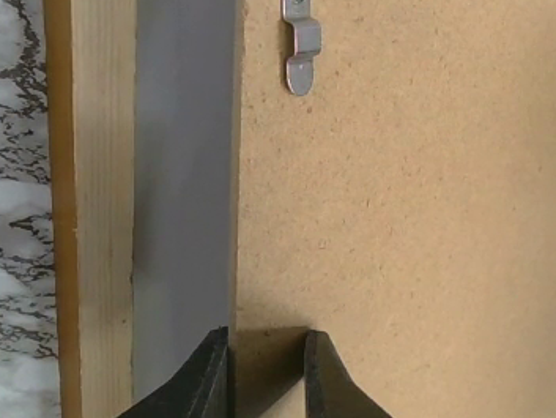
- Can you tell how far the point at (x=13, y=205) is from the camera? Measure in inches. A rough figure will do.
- That's 6 inches.
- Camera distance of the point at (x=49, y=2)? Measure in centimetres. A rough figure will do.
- It's roughly 15 centimetres from the lens.
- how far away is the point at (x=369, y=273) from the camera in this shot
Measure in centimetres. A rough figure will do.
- Depth: 16 centimetres.
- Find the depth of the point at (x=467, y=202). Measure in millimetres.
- About 190 millimetres.
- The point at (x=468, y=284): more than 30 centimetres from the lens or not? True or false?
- false
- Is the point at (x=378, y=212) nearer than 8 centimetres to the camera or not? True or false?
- false
